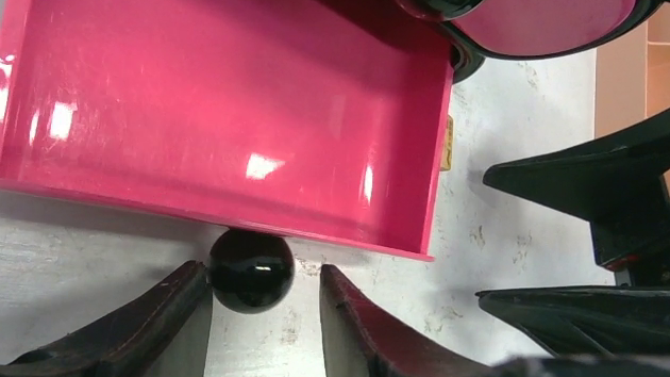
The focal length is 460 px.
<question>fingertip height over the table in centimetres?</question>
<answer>~3.6 cm</answer>
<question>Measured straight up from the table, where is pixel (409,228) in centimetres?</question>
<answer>~3.2 cm</answer>
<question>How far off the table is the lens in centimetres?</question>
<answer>~15.6 cm</answer>
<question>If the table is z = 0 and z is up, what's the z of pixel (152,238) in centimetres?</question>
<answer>~0.0 cm</answer>
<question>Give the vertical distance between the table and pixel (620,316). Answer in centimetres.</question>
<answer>~9.3 cm</answer>
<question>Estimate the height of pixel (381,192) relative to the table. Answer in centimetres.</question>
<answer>~1.7 cm</answer>
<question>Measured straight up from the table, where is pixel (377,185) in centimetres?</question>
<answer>~1.5 cm</answer>
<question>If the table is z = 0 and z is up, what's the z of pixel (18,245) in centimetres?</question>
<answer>~0.0 cm</answer>
